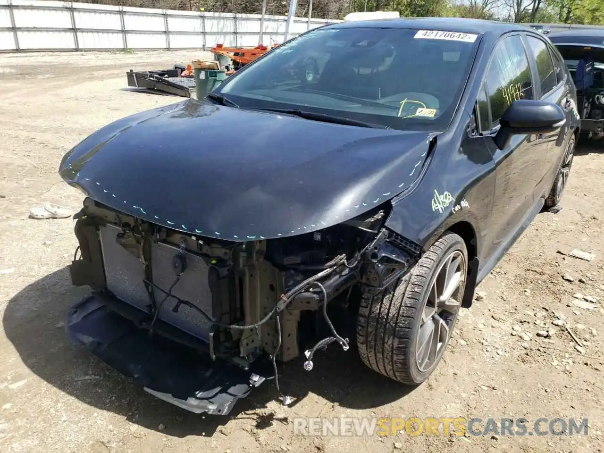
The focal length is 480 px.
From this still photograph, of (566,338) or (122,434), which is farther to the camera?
(566,338)

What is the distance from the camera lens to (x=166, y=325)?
2410 mm

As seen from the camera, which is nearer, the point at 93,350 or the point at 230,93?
the point at 93,350

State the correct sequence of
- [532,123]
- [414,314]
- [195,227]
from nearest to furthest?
[195,227]
[414,314]
[532,123]

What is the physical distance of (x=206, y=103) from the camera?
10.4 feet

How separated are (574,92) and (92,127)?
23.9 feet

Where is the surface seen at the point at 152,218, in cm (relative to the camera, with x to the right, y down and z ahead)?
(-62, -3, 199)

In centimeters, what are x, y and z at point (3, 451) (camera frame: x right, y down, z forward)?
(-133, 100, 213)

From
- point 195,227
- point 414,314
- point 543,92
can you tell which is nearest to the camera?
point 195,227

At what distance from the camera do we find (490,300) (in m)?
3.54

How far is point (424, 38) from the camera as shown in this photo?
3084mm

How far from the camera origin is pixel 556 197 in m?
5.24

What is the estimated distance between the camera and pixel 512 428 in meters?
2.40

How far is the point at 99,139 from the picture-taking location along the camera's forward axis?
8.68ft

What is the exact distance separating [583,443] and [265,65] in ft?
9.84

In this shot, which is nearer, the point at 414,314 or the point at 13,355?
the point at 414,314

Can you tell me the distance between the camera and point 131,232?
90.0 inches

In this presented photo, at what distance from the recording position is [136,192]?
2094 millimetres

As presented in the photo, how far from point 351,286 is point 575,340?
1866 mm

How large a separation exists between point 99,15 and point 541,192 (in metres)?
26.2

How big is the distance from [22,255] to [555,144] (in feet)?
14.8

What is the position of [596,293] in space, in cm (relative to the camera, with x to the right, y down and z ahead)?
(225, 52, 367)

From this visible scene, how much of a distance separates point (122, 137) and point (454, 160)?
1752mm
